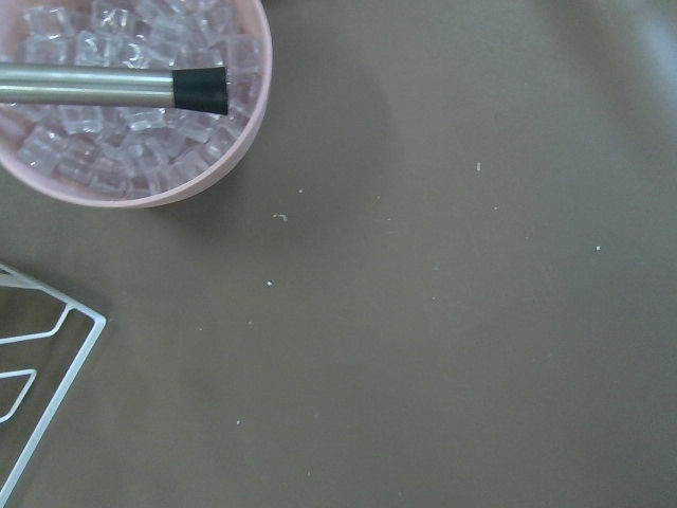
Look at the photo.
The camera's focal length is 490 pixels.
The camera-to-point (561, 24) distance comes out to 15 in.
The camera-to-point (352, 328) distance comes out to 15 in.
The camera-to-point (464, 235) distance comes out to 15 in.
